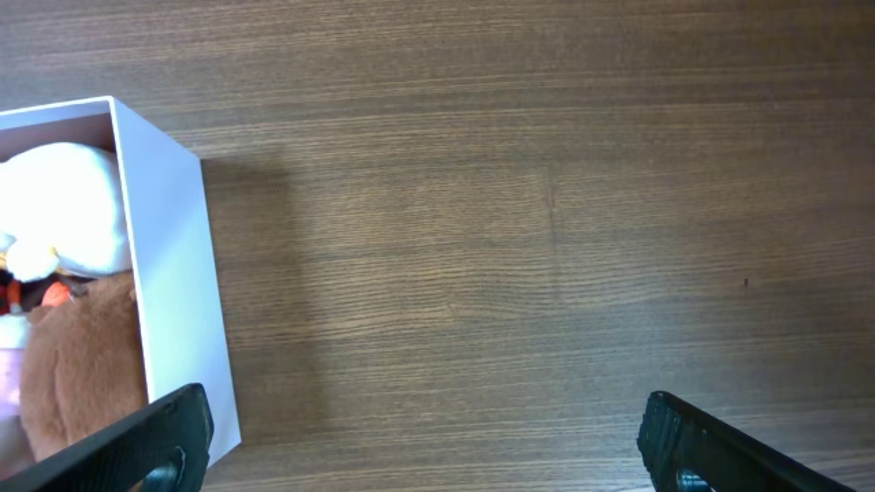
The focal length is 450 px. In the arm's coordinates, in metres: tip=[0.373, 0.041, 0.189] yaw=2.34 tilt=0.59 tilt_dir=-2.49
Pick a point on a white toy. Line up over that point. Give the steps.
White toy: at (62, 211)
Spot straight below the gripper: (410, 344)
Gap right in the image ≈ -0.177 m
Gap up in the image ≈ 0.069 m
Image right, in the arm's axes = (cos(yaw), sin(yaw)) = (cos(2.34), sin(2.34)) = (-0.696, 0.718)
Image up, in the arm's axes = (-sin(yaw), cos(yaw)) = (-0.718, -0.696)
Move = gap right · image right + gap up · image up = -0.177 · (-0.696, 0.718) + 0.069 · (-0.718, -0.696) = (0.074, -0.175) m
New position = tip + move = (0.373, 0.041) + (0.074, -0.175) = (0.447, -0.134) m
Length of the move = √(0.074² + (-0.175)²) = 0.190 m
Lined up to begin with (within 0.02 m)? 0.190 ≥ 0.02, so no
